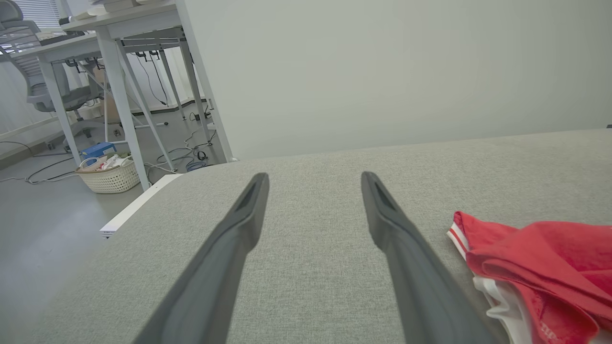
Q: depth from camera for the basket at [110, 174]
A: about 1.217 m
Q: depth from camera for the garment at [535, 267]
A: about 0.162 m
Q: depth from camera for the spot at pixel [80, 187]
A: about 1.507 m
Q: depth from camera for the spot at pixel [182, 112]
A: about 2.525 m
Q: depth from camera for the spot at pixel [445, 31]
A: about 0.560 m
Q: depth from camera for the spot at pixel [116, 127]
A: about 2.262 m
